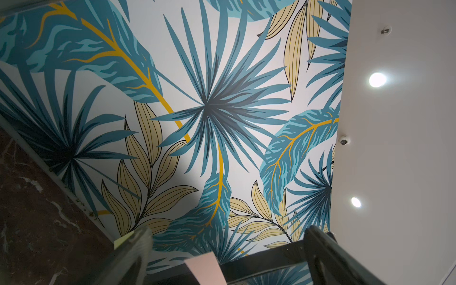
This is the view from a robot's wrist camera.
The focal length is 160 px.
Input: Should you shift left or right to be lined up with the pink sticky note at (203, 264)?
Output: left
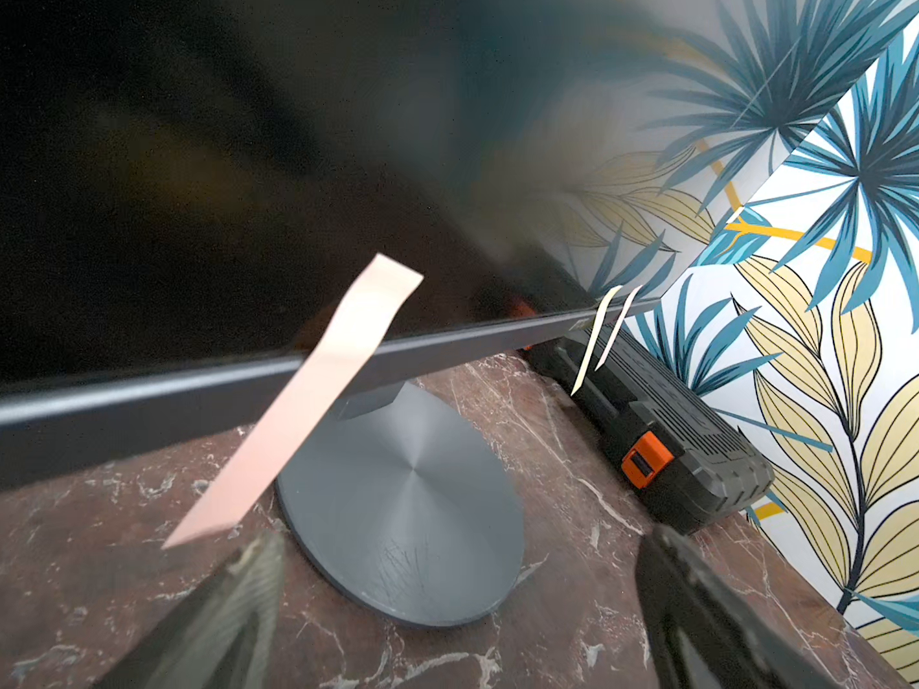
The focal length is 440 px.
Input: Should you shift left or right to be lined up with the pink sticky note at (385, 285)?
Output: left
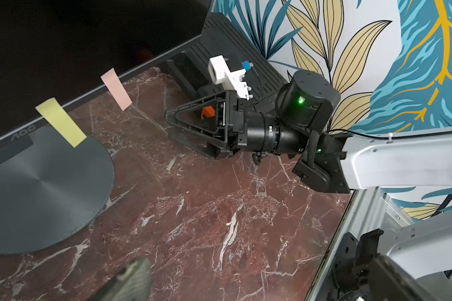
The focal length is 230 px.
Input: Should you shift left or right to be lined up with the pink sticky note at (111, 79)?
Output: left
